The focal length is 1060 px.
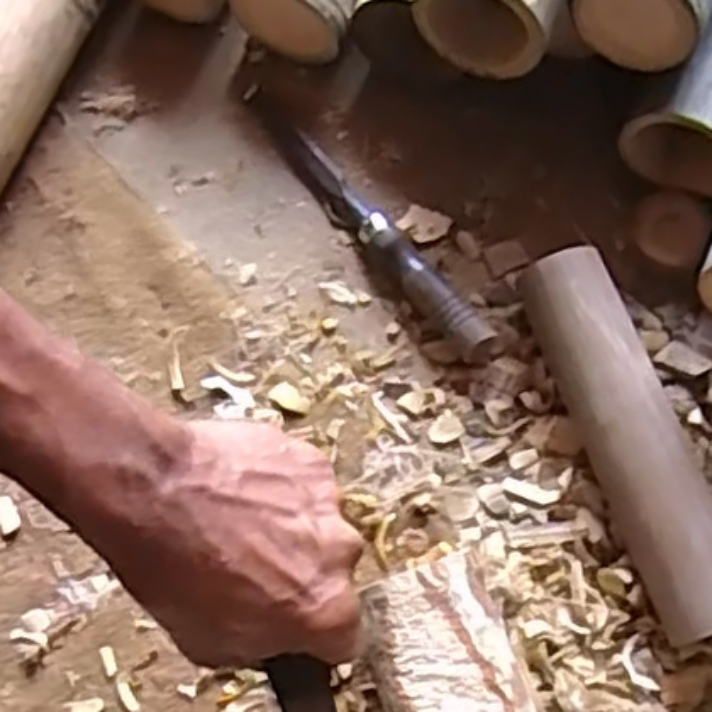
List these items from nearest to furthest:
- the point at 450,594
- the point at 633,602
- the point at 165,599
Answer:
the point at 165,599 < the point at 450,594 < the point at 633,602

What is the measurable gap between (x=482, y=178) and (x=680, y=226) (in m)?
0.13

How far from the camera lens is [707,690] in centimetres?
57.1

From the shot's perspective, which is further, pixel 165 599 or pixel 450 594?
pixel 450 594

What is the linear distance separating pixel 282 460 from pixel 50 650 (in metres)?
0.23

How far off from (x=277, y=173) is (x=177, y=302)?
0.11 metres

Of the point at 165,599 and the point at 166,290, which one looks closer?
the point at 165,599

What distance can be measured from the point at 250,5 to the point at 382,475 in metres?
0.31

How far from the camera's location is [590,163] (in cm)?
68.1

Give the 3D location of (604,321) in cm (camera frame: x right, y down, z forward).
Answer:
(14.1, -2.0, 59.7)

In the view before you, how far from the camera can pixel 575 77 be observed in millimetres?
701

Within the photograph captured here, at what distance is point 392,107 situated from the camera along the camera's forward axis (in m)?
0.70

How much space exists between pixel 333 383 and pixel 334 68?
0.22 meters

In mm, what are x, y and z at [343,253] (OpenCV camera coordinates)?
(-8, -65, 665)

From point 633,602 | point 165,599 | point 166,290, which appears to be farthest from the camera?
point 166,290

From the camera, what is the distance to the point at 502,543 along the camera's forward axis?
0.61 meters

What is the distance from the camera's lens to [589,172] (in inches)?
26.73

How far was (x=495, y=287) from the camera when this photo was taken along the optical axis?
659 millimetres

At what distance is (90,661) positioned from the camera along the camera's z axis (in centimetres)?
57.6

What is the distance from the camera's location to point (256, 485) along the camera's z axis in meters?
0.43

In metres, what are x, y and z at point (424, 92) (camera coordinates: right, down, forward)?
(0.046, -0.175, 0.698)

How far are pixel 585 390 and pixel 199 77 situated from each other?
1.098 ft
